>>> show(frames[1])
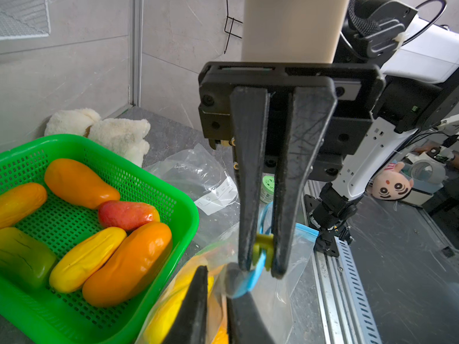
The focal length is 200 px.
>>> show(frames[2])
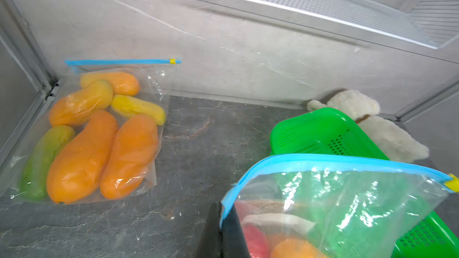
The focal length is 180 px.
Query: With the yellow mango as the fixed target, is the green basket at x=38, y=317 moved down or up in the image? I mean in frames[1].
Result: up
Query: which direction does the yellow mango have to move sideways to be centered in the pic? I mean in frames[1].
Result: right
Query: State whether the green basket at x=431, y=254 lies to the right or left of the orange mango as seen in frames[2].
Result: right
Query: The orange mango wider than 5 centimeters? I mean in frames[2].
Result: yes
